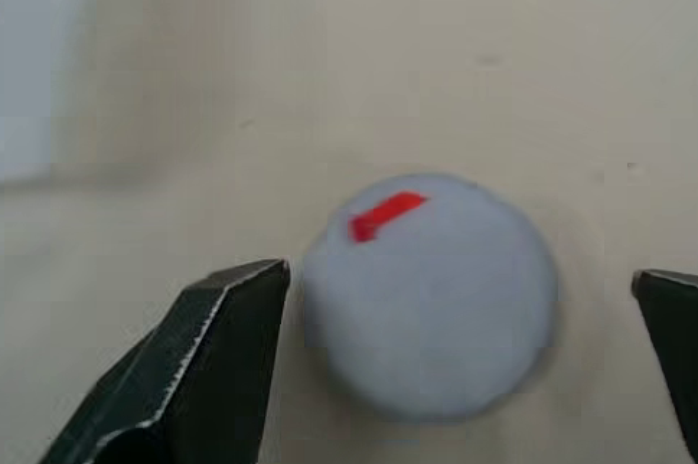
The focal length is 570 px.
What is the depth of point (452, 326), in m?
0.096
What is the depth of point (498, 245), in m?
0.102
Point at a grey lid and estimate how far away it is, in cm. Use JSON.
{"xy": [431, 296], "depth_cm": 9.4}
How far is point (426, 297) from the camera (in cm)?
9.3
